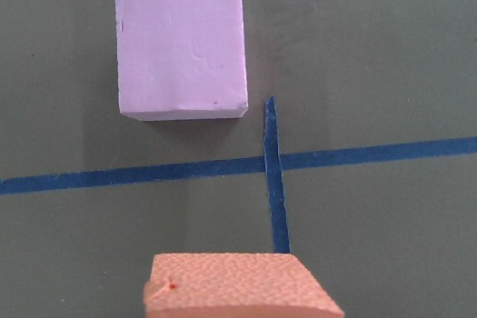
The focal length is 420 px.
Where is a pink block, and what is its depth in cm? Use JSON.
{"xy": [181, 38], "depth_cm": 20.5}
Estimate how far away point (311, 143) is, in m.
0.26
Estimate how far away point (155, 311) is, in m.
0.12
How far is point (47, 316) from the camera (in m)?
0.25
